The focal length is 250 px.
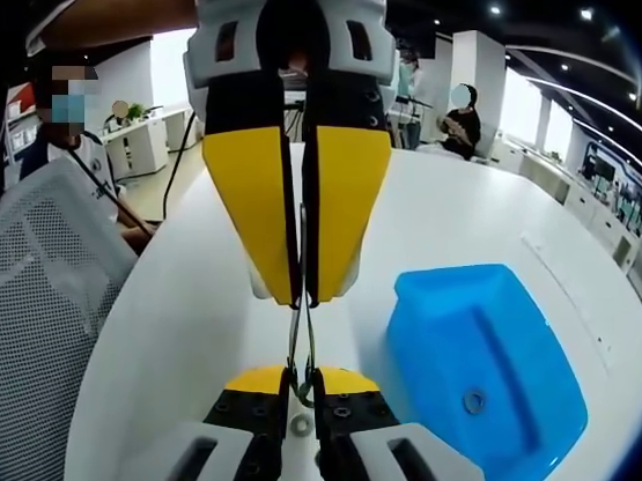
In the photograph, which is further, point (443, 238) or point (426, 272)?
point (443, 238)

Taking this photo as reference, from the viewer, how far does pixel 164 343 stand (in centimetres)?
14.9

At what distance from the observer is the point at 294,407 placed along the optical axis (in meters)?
0.126

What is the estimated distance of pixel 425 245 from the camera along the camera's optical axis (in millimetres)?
277

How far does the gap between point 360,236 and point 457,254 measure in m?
0.261

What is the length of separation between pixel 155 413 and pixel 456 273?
0.772 ft

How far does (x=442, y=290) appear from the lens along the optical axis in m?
0.167

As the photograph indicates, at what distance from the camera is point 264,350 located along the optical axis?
0.158 metres

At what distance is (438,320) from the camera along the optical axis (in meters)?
0.181

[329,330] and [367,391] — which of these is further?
[329,330]

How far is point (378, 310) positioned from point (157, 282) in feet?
0.691

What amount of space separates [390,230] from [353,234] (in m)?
0.251

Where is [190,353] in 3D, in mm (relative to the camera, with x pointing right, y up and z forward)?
(-95, -82, 147)

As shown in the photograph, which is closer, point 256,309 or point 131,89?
point 256,309

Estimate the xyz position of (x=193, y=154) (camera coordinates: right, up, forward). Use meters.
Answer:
(-1.904, 1.349, 3.199)

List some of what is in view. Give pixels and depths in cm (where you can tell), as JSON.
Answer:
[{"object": "tweezers", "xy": [301, 333]}, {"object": "loose washer", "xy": [301, 423], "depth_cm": 11.7}]

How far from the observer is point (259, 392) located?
0.242ft

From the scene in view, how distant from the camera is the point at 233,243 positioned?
0.850 ft
